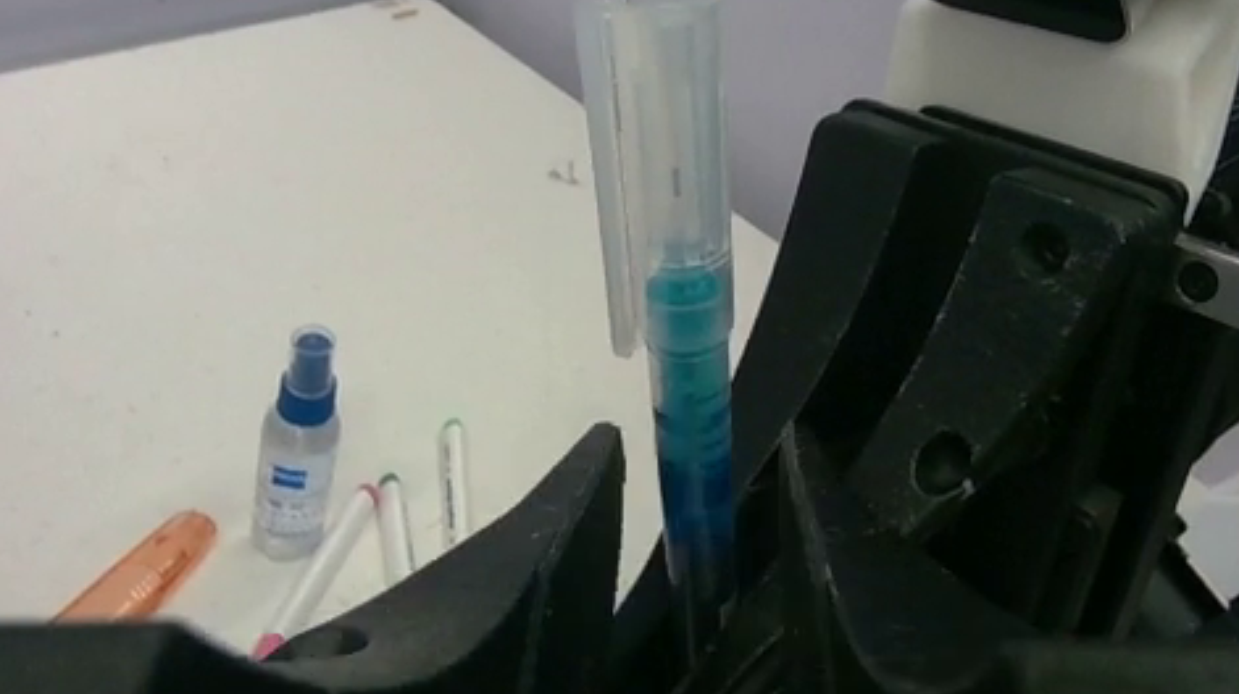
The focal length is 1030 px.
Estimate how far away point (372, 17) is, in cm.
86.0
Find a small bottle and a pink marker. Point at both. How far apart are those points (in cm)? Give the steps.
Small bottle: at (301, 424), depth ≈ 42.4 cm
Pink marker: at (330, 555), depth ≈ 47.9 cm
Gap across the image ≈ 6.8 cm
Depth gap = 47.9 - 42.4 = 5.5 cm
Straight-line distance = √(gap across the image² + depth gap²) = √(6.8² + 5.5²) = 8.7 cm
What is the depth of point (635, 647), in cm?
14.7
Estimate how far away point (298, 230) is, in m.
0.640
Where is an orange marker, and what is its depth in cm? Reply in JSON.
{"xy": [148, 574], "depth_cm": 43.4}
